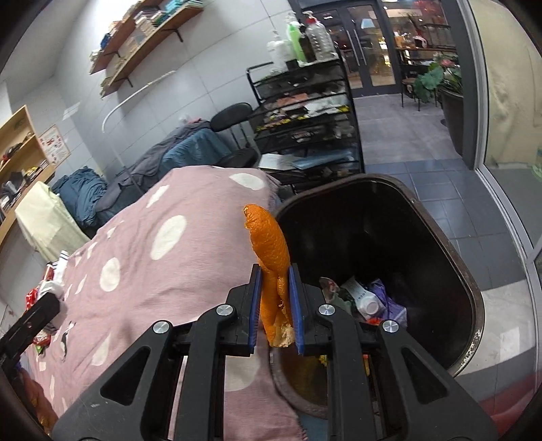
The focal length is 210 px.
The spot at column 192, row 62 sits 102.5 cm from the camera.
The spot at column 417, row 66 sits 203.5 cm from the camera.
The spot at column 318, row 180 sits 70.4 cm from the camera.
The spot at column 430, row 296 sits 20.4 cm from the camera.
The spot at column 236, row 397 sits 11.1 cm from the camera.
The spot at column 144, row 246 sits 28.6 cm from the camera.
